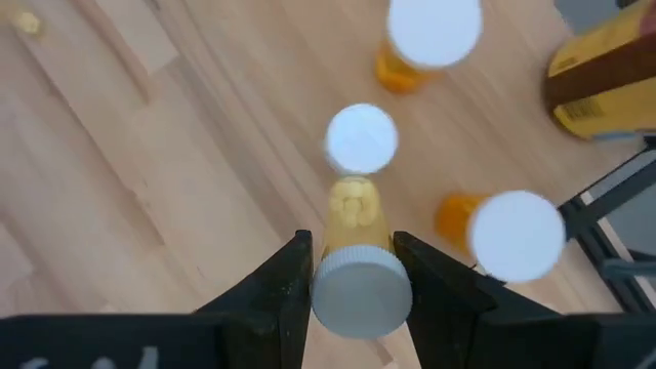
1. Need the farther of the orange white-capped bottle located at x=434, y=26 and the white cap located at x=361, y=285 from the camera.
The orange white-capped bottle
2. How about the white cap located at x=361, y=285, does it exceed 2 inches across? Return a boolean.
False
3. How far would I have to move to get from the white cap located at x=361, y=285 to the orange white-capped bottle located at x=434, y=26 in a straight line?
5.0 inches
